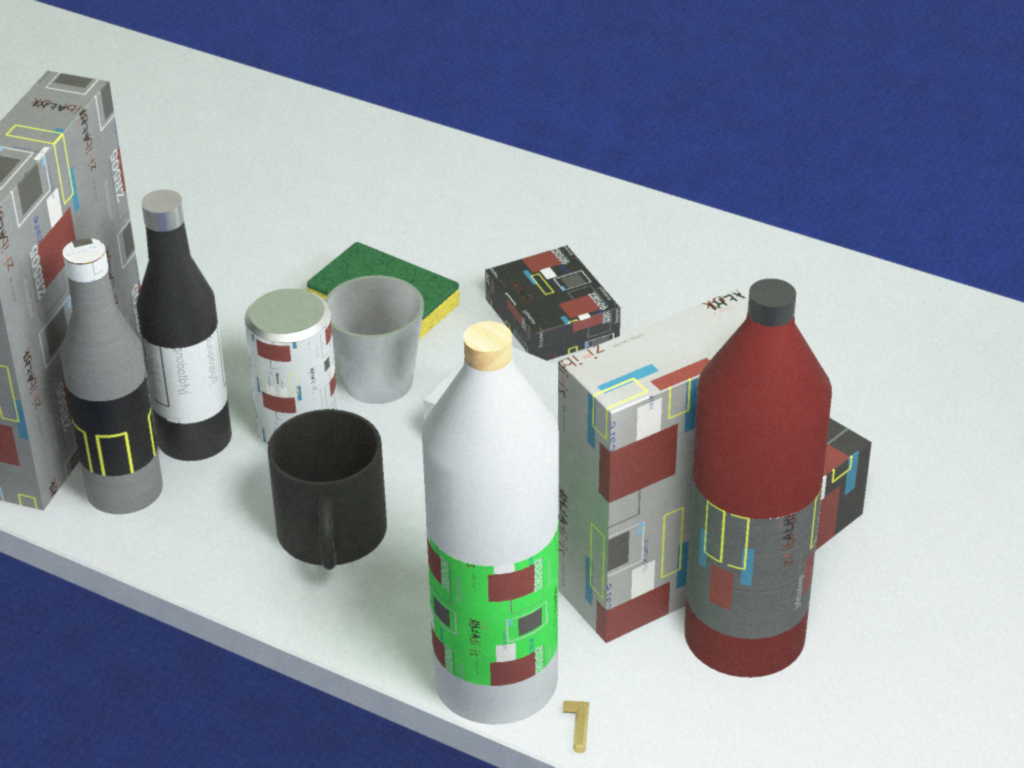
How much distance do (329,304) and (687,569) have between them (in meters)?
0.40

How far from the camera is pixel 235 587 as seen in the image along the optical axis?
1621mm

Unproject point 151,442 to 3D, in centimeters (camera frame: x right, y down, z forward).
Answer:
(-27.6, 4.5, 166.4)

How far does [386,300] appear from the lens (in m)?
1.79

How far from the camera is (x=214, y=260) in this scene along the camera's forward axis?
193.4 cm

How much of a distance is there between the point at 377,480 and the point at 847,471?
0.35m

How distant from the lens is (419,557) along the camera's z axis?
5.390ft

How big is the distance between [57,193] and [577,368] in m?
0.42

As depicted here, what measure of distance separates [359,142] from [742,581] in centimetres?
75.8

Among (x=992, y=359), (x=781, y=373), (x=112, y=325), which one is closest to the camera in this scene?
(x=781, y=373)

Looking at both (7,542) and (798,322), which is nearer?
(7,542)

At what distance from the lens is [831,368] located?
1809 mm

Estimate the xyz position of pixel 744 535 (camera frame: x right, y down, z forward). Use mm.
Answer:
(156, 102, 1458)

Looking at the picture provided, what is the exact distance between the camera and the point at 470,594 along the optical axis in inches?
56.52

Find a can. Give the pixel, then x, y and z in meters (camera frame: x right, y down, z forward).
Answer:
[289,357], at (-0.170, -0.020, 1.666)

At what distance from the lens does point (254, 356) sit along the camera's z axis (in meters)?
1.68

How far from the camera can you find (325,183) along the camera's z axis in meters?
2.02

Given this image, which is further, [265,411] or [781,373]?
[265,411]
